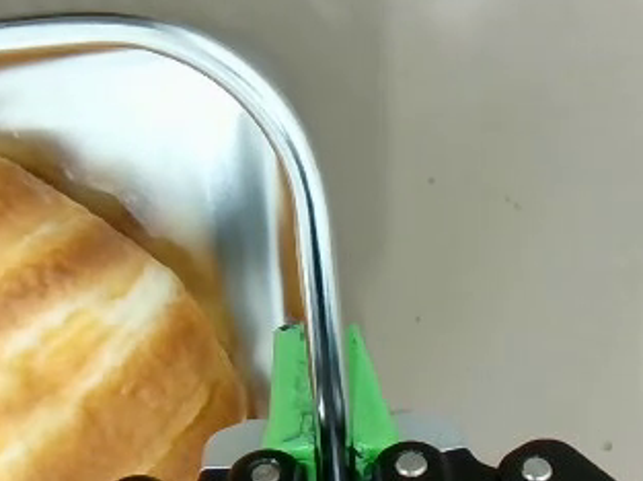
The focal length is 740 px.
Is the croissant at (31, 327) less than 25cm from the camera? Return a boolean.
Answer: True
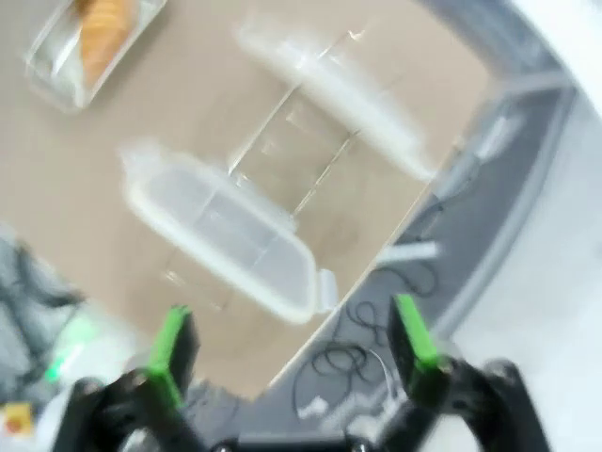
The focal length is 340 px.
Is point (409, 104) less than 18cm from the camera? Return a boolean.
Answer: False
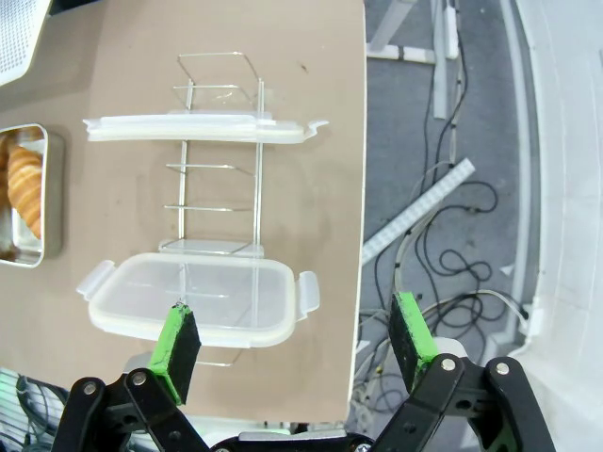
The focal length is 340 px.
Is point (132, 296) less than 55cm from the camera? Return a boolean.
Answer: True
